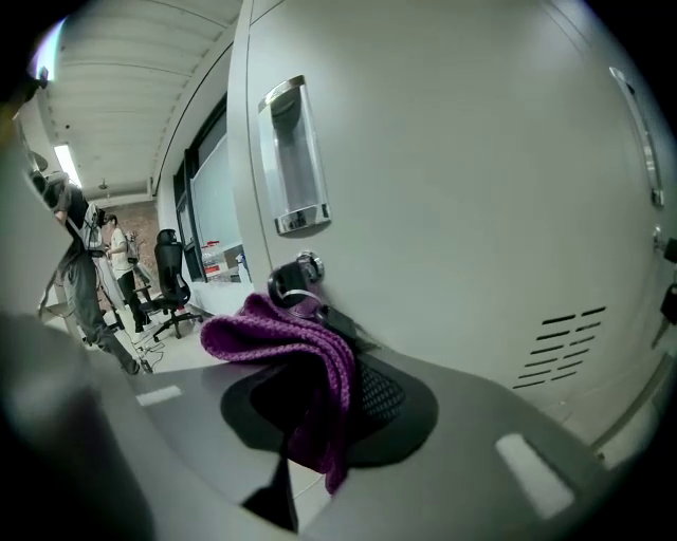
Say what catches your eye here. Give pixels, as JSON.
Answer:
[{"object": "purple knitted cloth", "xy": [288, 343]}, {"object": "recessed handle", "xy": [294, 159]}, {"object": "white locker door", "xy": [456, 210]}, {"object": "keyed lock", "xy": [292, 279]}]

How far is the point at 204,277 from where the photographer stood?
2.216 metres

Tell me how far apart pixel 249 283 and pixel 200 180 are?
1.771m

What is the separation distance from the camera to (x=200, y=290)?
5.826 ft

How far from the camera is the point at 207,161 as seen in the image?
1.502 metres

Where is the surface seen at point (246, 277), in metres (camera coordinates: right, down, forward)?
(-0.884, 0.101, 1.467)

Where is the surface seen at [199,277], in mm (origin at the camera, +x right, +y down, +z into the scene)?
(-2634, 196, 2527)

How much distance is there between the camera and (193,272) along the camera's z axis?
8.682 ft

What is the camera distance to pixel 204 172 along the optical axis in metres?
1.586

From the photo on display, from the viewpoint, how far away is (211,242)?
1.473 m

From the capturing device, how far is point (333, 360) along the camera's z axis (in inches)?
3.24

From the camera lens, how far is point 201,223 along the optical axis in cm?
189.9
